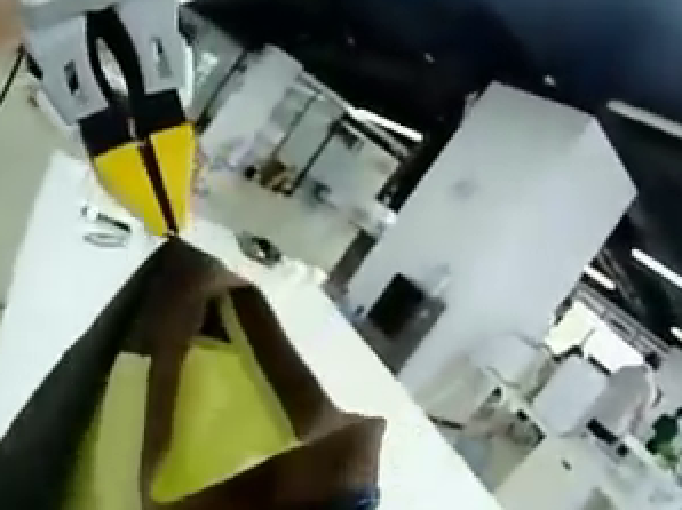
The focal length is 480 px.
Query: So which is further, the big white block-shaped column at pixel (488, 229) or pixel (653, 21)?
Result: Measured from the camera, the farther of the big white block-shaped column at pixel (488, 229) and pixel (653, 21) is the big white block-shaped column at pixel (488, 229).
Query: Between pixel (417, 501) and pixel (651, 154), which is further from where the shot was taken?
Result: Of pixel (651, 154) and pixel (417, 501), the more distant from the viewpoint is pixel (651, 154).
Query: How far does the camera sit from pixel (445, 216)?
Result: The camera depth at pixel (445, 216) is 11.3 feet.
Query: Depth reading at pixel (538, 186)?
Result: From the lens, pixel (538, 186) is about 9.8 feet away.
Query: How far back from the lens is pixel (275, 131)?
Result: The distance from the camera to pixel (275, 131) comes out to 23.1 feet.
Query: Are the camera and pixel (554, 101) less than 20 feet apart? True or false?
Result: True.
Query: Calculate the distance from pixel (554, 101) to the big white block-shaped column at pixel (488, 229).
Result: The actual distance between pixel (554, 101) and the big white block-shaped column at pixel (488, 229) is close to 3.7 feet.
